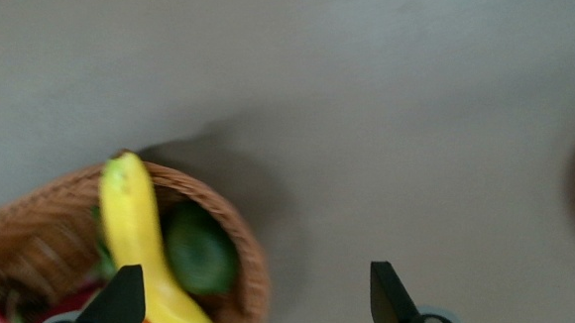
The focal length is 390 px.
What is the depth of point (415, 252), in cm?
40.9
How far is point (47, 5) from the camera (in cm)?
38.6
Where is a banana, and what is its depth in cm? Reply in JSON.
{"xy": [127, 192], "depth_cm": 30.6}
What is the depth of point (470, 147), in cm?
38.7
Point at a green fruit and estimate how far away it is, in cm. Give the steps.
Position in the image: (202, 257)
Edge pixels: (175, 206), (221, 292)
Span in pixels = √((221 − 175)² + (292 − 206)²) = 98 px
Physical span ≈ 9.3 cm
Depth = focal length × physical span / span in pixels = 390 × 9.3 / 98 = 37.0 cm
